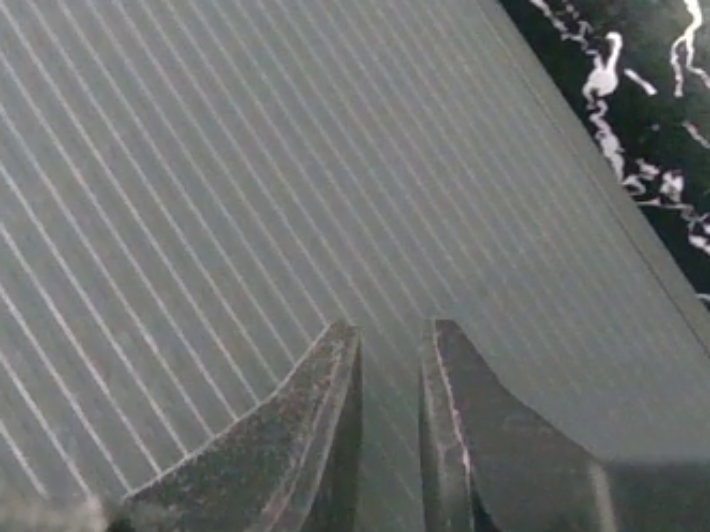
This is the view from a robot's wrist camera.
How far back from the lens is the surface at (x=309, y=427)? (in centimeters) Its depth is about 9.7 centimeters.
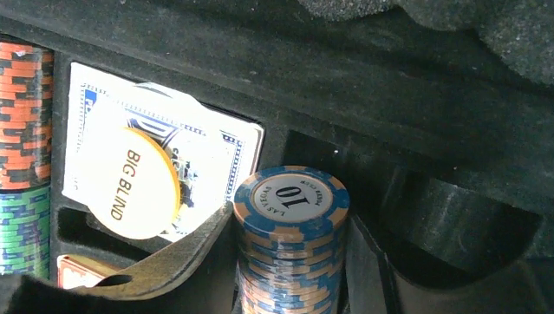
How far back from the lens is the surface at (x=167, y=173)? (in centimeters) Its depth is about 14.5 centimeters.
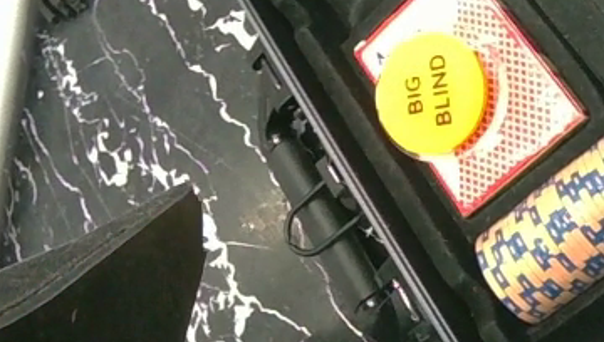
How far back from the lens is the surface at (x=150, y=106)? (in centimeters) Its depth is about 45.8 centimeters.
